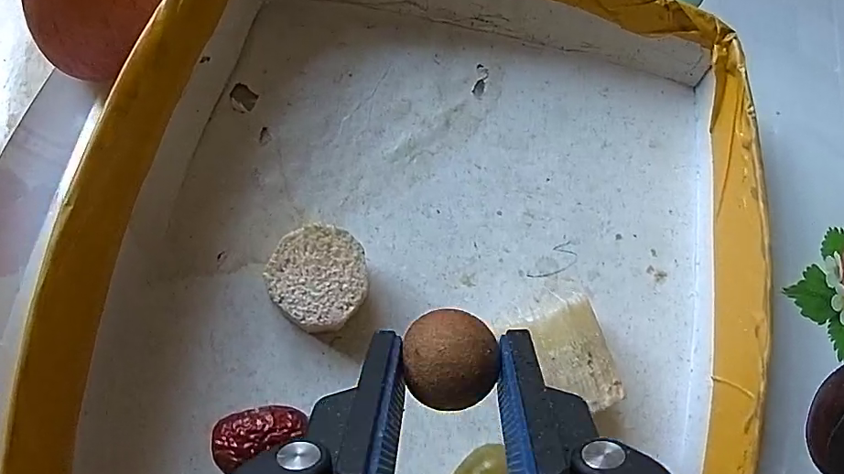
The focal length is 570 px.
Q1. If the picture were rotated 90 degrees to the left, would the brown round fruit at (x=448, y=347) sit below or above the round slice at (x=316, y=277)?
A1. above

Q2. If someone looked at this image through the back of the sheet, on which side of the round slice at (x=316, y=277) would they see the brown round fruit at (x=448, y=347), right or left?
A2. left

